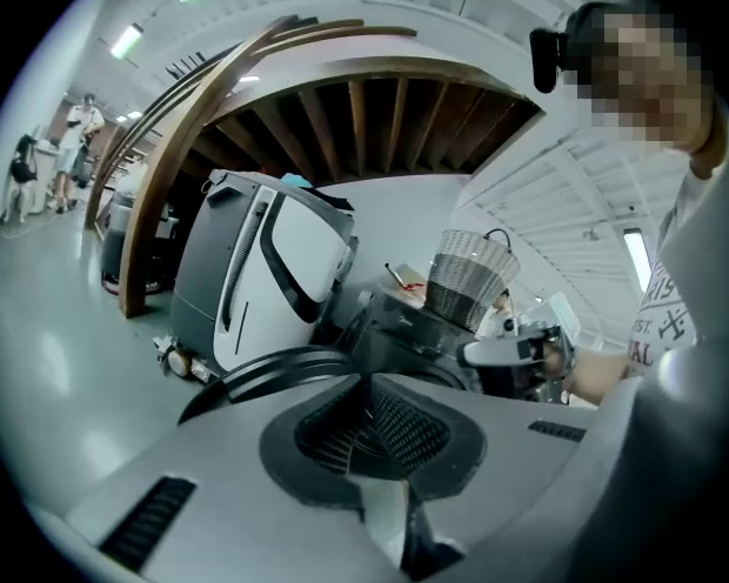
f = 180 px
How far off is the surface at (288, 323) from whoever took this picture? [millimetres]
648 millimetres.
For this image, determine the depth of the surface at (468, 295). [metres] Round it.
0.70 metres.
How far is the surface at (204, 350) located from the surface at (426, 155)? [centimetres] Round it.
229 centimetres.
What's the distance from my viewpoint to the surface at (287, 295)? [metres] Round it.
0.62 metres.
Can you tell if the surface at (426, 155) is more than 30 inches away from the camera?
Yes.
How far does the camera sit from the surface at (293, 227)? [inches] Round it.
23 inches.
